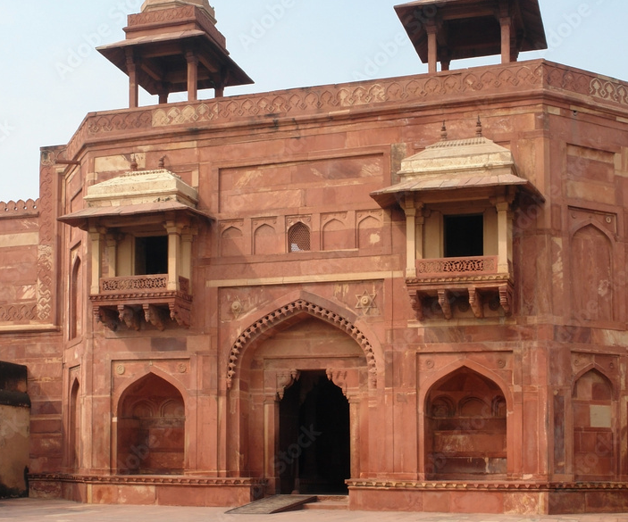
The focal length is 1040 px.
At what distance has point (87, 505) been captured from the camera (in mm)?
15663

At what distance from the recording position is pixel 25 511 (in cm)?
1440

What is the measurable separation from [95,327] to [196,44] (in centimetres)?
512

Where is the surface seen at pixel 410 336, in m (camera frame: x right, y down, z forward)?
(1.39, 1.09, 14.86)

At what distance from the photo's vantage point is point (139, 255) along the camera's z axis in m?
16.6

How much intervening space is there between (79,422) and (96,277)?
2875mm

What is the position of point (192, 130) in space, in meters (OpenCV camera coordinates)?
(-1.92, -2.06, 16.42)

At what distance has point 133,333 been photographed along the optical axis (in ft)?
53.3

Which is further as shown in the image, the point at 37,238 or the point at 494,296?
the point at 37,238

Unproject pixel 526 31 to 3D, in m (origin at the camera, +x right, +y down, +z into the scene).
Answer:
(3.60, -3.89, 17.44)

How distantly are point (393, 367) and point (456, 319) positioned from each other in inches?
45.0

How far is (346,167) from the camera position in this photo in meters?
15.7

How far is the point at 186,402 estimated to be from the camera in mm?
15821

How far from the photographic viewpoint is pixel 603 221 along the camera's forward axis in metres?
15.0

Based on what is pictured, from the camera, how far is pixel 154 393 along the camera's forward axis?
16501mm

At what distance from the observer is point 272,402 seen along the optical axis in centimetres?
1603

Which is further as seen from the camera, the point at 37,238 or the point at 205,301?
the point at 37,238

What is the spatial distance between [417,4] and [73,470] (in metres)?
9.36

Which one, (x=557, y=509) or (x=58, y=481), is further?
(x=58, y=481)

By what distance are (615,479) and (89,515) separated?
7195 millimetres

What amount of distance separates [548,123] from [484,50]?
3.97 meters
